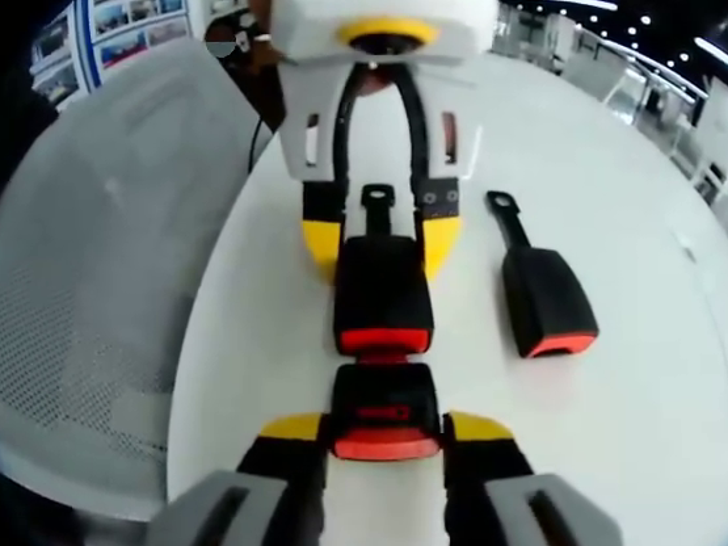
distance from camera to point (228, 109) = 264 millimetres
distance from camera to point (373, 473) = 113 millimetres
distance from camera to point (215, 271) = 195 millimetres
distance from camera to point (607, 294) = 167 millimetres
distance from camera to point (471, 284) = 178 millimetres
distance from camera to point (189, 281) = 208 millimetres
